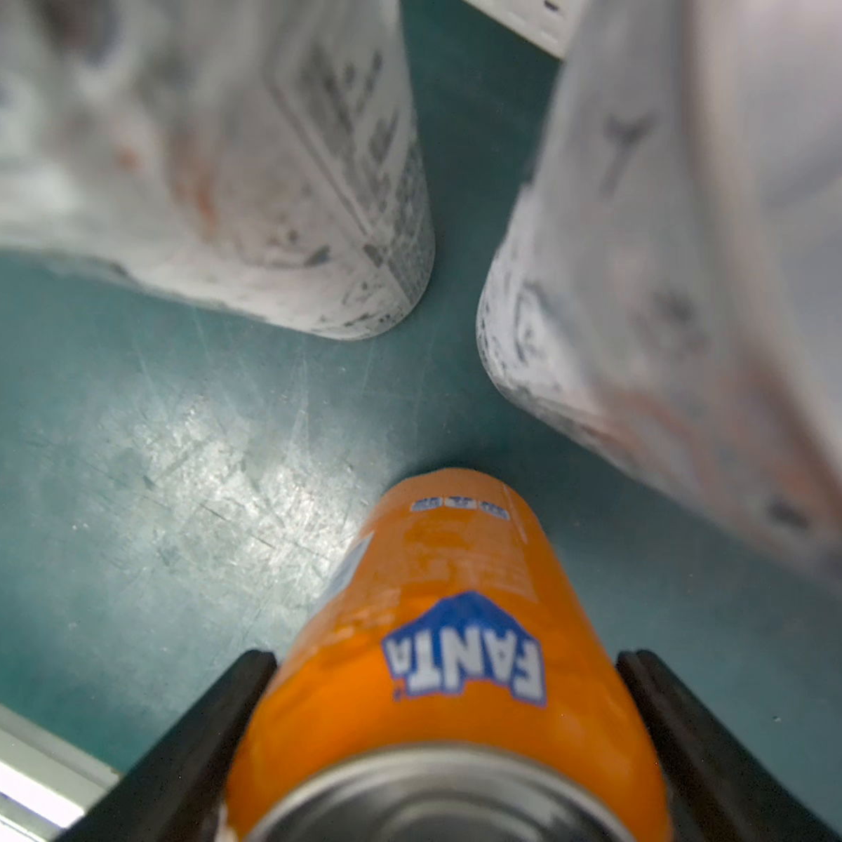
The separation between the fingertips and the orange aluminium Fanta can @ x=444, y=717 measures 0.043 m.
